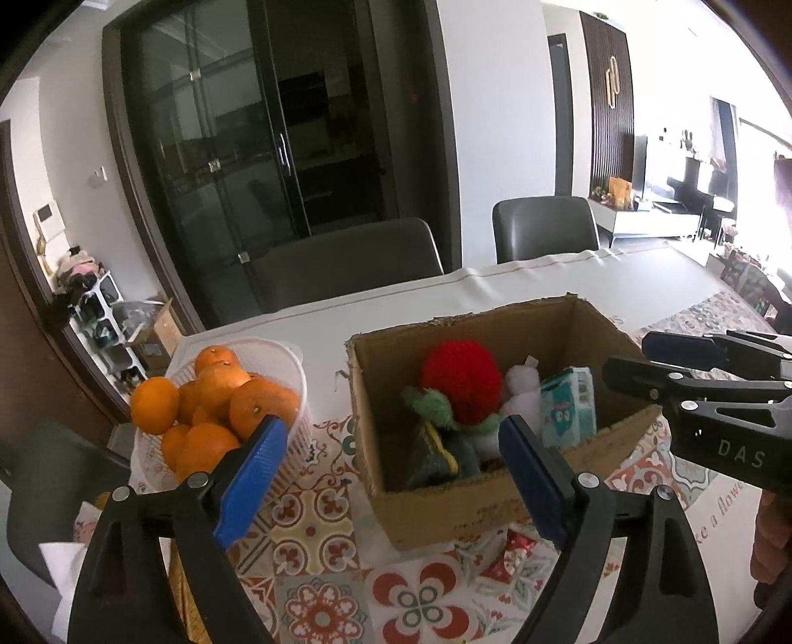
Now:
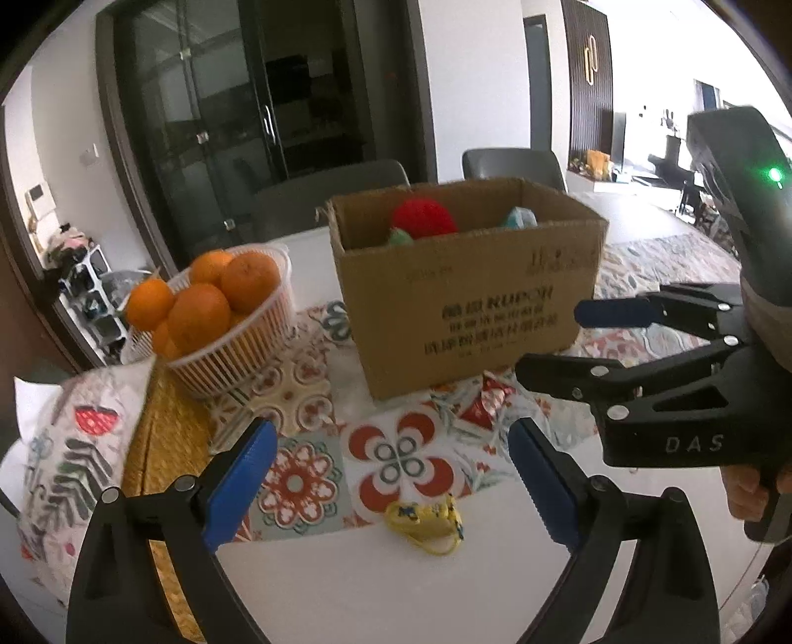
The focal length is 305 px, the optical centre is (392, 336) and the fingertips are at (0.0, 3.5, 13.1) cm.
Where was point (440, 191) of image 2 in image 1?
[481, 321]
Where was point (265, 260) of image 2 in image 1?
[277, 398]
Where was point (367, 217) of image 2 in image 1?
[394, 357]
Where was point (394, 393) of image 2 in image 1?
[418, 546]
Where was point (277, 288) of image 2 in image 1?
[293, 424]
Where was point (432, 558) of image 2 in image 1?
out of view
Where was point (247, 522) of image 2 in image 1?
[277, 639]
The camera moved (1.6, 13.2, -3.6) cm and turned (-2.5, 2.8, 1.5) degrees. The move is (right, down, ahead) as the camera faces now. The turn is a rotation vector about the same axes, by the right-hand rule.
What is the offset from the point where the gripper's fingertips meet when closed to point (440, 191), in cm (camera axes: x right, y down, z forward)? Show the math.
In image 1: (481, 321)
Lens distortion: too large to triangulate
Depth by eye ≈ 30.1 cm
Right of the camera ≈ 5.2 cm
Down from the camera ≈ -15.8 cm
Offset = (right, down, depth) − fingertips = (5.2, -15.8, 30.1) − (0.0, 3.5, 13.1) = (5.2, -19.3, 17.0) cm
Between the fingers? no
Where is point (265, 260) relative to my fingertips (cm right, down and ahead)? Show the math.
In image 1: (277, 398)
Lens distortion: too large to triangulate
Depth by eye ≈ 30.1 cm
Right of the camera ≈ -13.7 cm
Down from the camera ≈ -8.2 cm
Offset = (right, down, depth) − fingertips = (-13.7, -8.2, 30.1) − (0.0, 3.5, 13.1) = (-13.7, -11.7, 17.0) cm
Between the fingers? no
